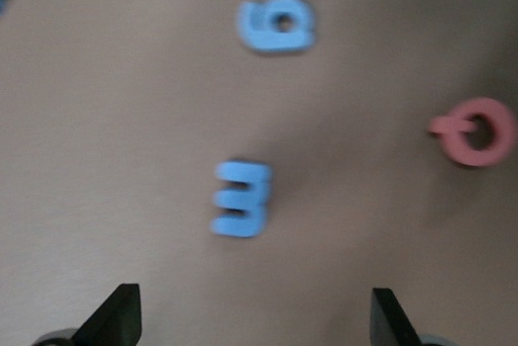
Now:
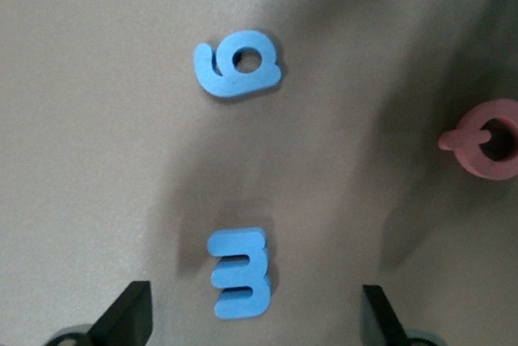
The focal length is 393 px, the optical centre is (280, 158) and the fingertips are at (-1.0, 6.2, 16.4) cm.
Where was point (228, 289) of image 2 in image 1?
[226, 209]
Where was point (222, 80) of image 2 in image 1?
[259, 35]
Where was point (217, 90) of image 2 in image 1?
[252, 42]
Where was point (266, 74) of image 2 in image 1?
[298, 36]
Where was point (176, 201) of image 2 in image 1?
[200, 130]
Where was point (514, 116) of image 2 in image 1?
[496, 114]
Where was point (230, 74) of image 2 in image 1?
[267, 31]
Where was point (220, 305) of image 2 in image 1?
[217, 221]
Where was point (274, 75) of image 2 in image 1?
[305, 39]
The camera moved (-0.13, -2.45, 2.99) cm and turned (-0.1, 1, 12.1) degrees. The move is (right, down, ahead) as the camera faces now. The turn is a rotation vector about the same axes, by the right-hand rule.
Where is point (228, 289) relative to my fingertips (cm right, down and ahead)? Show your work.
Same point in image 1: (226, 209)
Lens distortion: small
Corrected for the turn = (226, 209) rotated by (0.1, -1, -12.1) degrees = (231, 219)
Shift in y = 219 - 289 = -70 px
Pixels from centre = 219 - 158 = 61 px
Depth = (focal length * move down - pixels from centre * move ahead) / shift = (393 * (-2.45) - 61 * 2.99) / (-70) = (-962.85 - 182.39) / (-70) = -1145.24 / (-70) = 16.4 cm
Right of the camera = (x - centre x) * depth / focal length = (228 - 280) * 16.4 / 393 = -2.2 cm
Down from the camera = (y - centre y) * depth / focal length = (289 - 158) * 16.4 / 393 = 5.5 cm
From the fingertips = (right, down, depth) - fingertips = (-2.2, 5.5, 16.4) - (-1.0, 6.2, 16.4) = (-1.2, -0.7, 0.0) cm
Would closing now pinch that exact spot? yes
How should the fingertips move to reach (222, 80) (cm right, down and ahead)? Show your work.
Same point in image 1: (259, 35)
Lens distortion: small
Corrected for the turn = (259, 35) rotated by (0.1, -1, -12.1) degrees = (227, 42)
Shift in y = 42 - 80 = -38 px
Pixels from centre = 42 - 158 = -116 px
Depth = (focal length * move down - pixels from centre * move ahead) / shift = (393 * (-2.45) - (-116) * 2.99) / (-38) = (-962.85 - (-346.84)) / (-38) = -616.01 / (-38) = 16.2 cm
Right of the camera = (x - centre x) * depth / focal length = (222 - 280) * 16.2 / 393 = -2.4 cm
Down from the camera = (y - centre y) * depth / focal length = (80 - 158) * 16.2 / 393 = -3.2 cm
From the fingertips = (right, down, depth) - fingertips = (-2.4, -3.2, 16.2) - (-1.0, 6.2, 16.4) = (-1.4, -9.4, -0.2) cm
Would closing now pinch that exact spot? no
